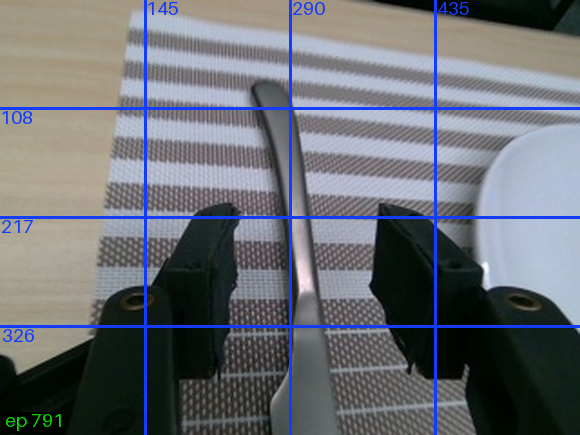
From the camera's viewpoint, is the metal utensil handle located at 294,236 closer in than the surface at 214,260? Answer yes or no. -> No
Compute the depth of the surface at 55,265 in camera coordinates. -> Approximately 12.5cm
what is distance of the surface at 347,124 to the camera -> Approximately 19.2cm
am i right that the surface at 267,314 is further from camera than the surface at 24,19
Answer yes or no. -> No
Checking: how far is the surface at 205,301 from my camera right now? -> Approximately 7.5cm
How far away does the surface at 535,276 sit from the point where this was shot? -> Approximately 16.5cm
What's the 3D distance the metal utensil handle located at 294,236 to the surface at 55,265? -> Approximately 8.3cm
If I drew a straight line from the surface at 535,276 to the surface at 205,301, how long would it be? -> Approximately 14.8cm
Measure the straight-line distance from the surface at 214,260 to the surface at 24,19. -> Approximately 17.6cm
